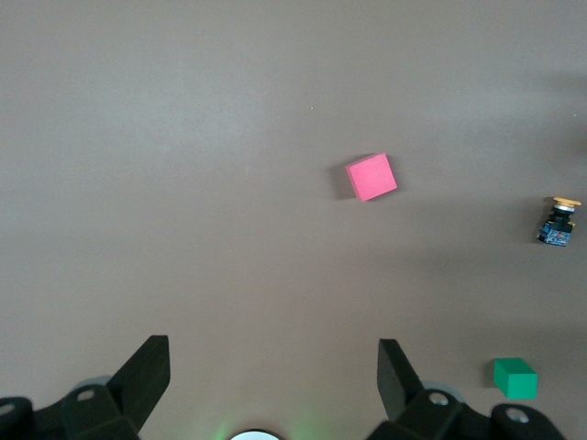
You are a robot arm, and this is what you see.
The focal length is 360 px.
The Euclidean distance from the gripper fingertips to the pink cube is 0.44 m.
